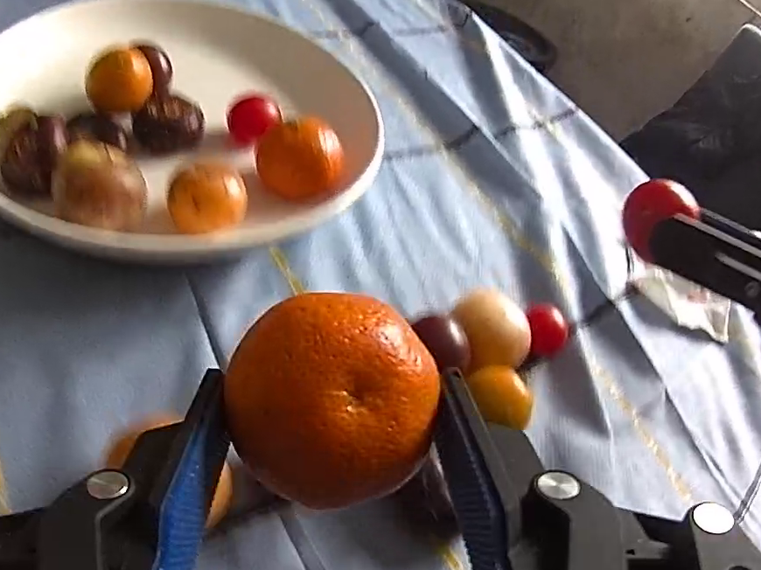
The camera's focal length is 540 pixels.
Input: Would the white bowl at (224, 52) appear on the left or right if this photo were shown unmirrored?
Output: left
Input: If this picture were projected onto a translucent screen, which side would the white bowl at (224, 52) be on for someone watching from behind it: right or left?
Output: right
